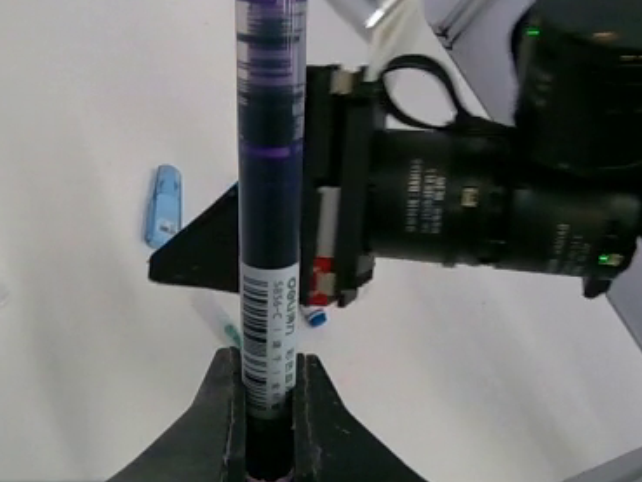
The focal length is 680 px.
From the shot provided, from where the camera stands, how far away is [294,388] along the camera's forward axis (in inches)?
4.69

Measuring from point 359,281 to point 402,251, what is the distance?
2.2 cm

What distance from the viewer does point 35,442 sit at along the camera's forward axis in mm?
375

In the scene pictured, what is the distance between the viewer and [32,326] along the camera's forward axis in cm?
41.7

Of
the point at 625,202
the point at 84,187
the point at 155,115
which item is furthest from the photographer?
the point at 155,115

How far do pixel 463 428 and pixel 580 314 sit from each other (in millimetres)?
294

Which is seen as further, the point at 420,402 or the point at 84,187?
the point at 420,402

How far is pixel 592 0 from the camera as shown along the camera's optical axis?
0.219 metres

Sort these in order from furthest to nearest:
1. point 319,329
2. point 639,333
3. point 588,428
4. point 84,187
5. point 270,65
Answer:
point 639,333, point 588,428, point 319,329, point 84,187, point 270,65

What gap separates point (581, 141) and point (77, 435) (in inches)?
12.54

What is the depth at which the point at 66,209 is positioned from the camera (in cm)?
48.7

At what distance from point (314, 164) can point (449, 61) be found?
82.0cm

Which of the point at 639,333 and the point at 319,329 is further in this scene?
the point at 639,333

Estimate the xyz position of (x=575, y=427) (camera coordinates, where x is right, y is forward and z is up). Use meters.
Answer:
(0.249, 0.666, -0.183)

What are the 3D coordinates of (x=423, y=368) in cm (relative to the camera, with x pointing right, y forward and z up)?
(9.0, 59.7, -11.2)

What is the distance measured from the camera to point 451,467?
54.4 cm

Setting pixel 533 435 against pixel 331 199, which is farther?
pixel 533 435

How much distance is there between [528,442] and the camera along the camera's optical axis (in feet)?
2.013

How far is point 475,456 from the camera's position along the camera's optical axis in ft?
1.857

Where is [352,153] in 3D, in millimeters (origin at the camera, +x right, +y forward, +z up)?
(12, 266, 33)

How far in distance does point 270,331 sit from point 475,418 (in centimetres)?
52.2

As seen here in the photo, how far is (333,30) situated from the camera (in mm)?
882

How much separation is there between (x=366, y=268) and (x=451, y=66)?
2.669ft
